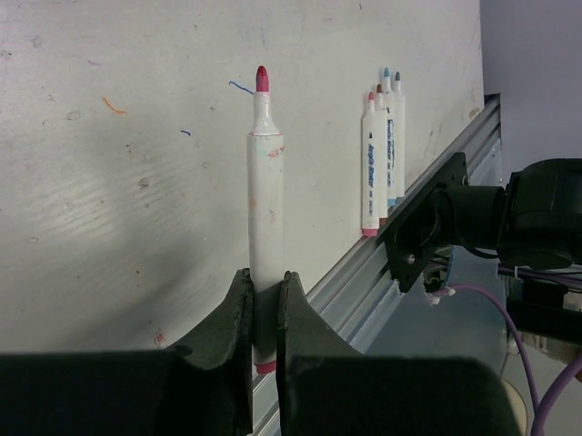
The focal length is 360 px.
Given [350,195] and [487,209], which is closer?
[350,195]

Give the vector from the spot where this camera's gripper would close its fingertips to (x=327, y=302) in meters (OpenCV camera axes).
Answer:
(0.031, 0.035, 0.109)

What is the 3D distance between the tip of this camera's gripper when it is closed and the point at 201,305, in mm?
53

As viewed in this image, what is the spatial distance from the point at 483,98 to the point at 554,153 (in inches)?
5.91

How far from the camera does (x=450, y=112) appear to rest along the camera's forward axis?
1.361ft

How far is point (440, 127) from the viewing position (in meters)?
0.394

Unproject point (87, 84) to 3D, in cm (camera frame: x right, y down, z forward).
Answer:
(-7.8, -5.1, 13.1)

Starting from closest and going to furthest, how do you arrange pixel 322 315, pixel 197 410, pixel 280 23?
pixel 197 410 < pixel 280 23 < pixel 322 315

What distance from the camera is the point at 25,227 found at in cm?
12.1

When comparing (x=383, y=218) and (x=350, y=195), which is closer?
(x=350, y=195)

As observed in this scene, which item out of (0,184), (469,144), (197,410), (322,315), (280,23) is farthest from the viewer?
(469,144)

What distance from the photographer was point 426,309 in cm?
39.4

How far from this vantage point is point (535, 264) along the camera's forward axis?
293 mm

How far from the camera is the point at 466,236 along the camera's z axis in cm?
33.3

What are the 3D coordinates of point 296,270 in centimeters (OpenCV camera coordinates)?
(0.0, 3.2, 23.1)

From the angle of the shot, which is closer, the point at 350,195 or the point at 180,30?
the point at 180,30

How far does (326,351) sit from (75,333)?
4.41 inches

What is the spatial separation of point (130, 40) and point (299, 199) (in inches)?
4.90

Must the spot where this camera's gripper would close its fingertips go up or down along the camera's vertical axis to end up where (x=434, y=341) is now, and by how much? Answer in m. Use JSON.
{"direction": "down", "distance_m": 0.122}

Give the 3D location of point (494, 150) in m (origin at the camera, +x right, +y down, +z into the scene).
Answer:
(0.309, -0.110, 0.549)

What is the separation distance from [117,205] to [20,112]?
4.5cm

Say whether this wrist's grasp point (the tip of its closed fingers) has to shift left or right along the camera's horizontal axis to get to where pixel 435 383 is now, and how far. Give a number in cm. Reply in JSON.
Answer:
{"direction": "right", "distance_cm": 2.1}

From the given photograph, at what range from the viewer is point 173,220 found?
0.532 ft

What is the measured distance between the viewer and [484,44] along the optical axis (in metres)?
0.523

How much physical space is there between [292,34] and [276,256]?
0.151 m

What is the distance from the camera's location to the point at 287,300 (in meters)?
0.108

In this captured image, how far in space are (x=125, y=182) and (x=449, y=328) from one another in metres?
0.448
